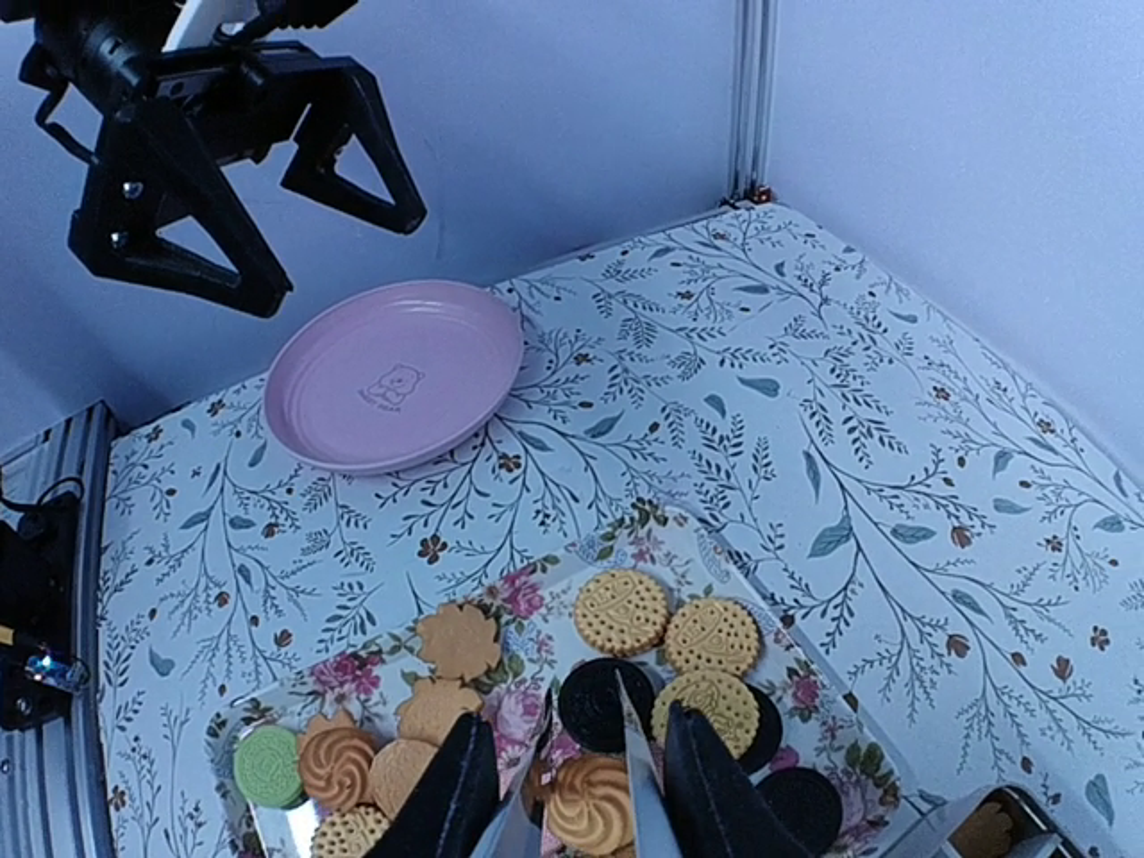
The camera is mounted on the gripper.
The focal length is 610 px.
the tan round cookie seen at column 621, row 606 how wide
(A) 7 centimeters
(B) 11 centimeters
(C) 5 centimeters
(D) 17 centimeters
(C) 5 centimeters
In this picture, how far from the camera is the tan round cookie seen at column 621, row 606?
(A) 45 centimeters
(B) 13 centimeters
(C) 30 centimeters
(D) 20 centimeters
(C) 30 centimeters
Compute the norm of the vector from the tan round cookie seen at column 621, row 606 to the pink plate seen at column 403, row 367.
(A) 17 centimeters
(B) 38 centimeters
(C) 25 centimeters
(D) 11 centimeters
(C) 25 centimeters
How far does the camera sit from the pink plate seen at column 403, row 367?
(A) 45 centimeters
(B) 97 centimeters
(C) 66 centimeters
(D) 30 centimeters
(A) 45 centimeters
